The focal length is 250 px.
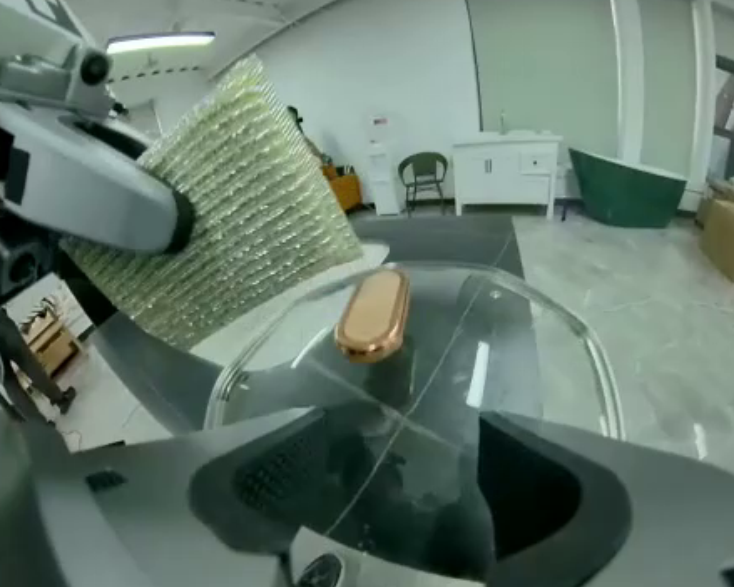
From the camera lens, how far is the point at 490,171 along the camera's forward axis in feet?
6.875

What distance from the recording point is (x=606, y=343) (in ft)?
2.848

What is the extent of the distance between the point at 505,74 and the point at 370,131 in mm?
1640

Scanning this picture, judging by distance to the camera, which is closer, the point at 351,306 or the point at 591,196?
the point at 351,306

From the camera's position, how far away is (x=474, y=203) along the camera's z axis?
236.9cm

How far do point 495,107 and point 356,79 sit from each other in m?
1.703

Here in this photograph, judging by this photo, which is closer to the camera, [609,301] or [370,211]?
[609,301]

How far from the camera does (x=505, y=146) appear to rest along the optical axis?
1897 millimetres

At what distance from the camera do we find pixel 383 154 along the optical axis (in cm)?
266.5

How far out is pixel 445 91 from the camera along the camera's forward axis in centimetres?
225.0

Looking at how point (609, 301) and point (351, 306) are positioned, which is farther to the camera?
point (609, 301)

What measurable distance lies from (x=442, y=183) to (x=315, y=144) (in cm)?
191.8

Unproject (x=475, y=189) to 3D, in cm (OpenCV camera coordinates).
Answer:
(107.8, -105.7, 227.3)

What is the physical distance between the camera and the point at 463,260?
1.054 ft

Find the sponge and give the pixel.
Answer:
[228, 213]

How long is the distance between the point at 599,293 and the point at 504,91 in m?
2.366

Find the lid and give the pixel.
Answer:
[539, 353]

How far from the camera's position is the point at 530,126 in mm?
2065

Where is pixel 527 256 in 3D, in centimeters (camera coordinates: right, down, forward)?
(117.8, -27.4, 161.5)
